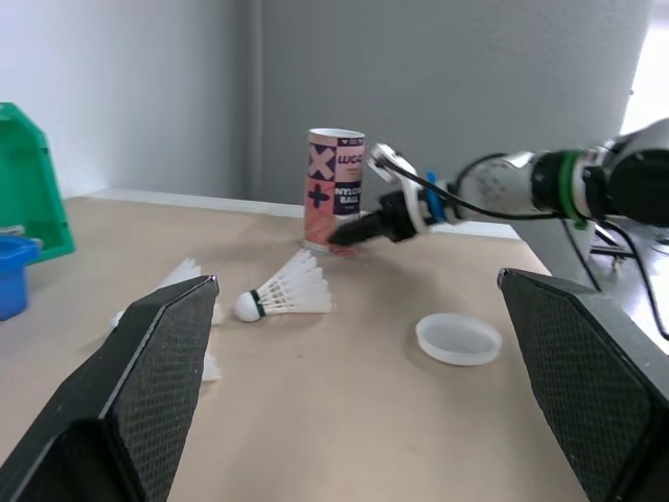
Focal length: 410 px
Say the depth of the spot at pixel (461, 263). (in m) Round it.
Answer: 0.52 metres
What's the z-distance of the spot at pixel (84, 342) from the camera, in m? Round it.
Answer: 0.31 metres
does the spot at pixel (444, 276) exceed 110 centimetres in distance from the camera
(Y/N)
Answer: N
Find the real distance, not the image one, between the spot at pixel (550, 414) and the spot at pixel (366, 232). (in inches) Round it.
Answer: 16 inches
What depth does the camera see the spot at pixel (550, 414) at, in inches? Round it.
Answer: 3 inches
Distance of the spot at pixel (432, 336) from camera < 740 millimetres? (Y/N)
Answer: Y
